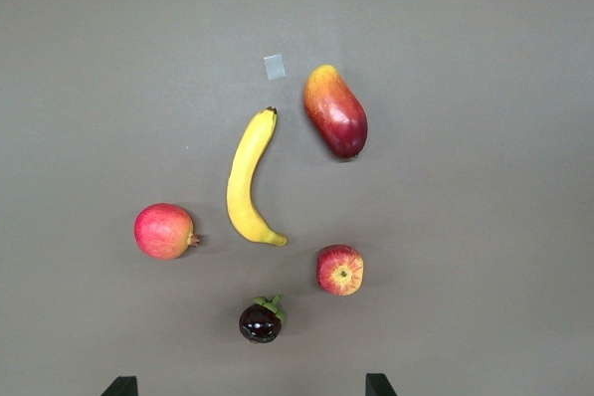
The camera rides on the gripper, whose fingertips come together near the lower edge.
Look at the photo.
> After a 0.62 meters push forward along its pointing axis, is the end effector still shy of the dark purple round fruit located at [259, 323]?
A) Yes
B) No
B
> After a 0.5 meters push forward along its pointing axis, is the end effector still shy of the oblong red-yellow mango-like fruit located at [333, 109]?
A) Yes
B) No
B
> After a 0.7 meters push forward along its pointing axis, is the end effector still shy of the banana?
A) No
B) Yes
A
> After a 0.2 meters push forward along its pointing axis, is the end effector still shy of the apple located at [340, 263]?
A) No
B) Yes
B
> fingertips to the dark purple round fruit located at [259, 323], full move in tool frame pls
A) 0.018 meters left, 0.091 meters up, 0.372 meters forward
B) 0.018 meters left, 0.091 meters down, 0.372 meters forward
B
